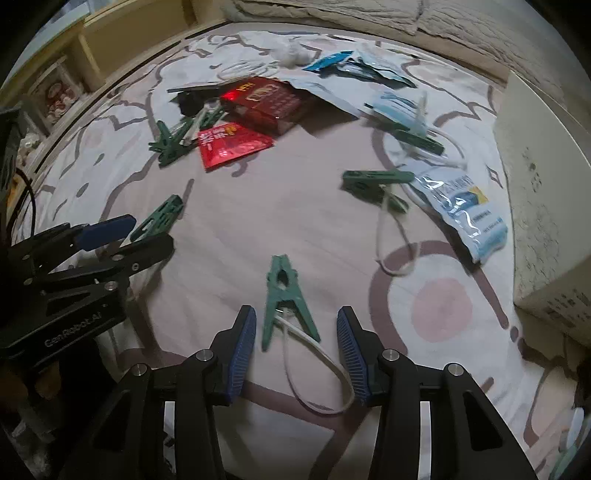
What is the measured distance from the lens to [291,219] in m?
0.15

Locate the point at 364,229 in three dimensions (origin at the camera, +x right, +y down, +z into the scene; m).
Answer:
(0.044, -0.016, 0.143)

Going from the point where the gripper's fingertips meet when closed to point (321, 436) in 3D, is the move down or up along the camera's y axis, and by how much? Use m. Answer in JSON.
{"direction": "down", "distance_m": 0.061}

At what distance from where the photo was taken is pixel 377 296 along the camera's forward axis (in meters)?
0.12

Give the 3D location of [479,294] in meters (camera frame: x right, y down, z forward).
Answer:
(0.126, 0.027, 0.119)

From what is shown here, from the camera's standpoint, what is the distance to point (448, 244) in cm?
13.6

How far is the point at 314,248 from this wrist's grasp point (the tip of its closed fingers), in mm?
43

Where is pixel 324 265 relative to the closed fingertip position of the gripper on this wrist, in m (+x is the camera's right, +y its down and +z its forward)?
(0.015, -0.030, 0.005)

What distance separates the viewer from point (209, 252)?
142mm

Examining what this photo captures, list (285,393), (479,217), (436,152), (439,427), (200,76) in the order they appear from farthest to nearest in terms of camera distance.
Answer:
1. (200,76)
2. (436,152)
3. (479,217)
4. (285,393)
5. (439,427)

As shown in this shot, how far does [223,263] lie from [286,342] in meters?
0.06

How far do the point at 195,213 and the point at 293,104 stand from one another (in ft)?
0.42

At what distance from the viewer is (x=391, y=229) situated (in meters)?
0.14

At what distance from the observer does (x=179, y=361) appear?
0.11 metres

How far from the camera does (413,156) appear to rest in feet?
0.55

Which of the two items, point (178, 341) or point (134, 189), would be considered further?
point (134, 189)

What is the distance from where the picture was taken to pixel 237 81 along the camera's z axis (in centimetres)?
19.9

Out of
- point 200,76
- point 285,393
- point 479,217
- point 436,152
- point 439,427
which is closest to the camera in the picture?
point 439,427

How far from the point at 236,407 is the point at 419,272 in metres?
0.13

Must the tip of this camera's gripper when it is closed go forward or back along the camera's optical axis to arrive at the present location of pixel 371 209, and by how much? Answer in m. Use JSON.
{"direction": "forward", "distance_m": 0.020}

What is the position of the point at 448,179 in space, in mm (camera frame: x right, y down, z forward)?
(124, -62, 150)

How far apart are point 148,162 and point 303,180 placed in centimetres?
16.8

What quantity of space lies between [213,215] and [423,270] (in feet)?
0.48

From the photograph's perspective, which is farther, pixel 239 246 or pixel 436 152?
pixel 436 152

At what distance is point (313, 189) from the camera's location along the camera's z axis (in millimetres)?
159

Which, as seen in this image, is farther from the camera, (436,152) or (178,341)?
(436,152)

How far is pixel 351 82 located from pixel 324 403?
0.35 meters
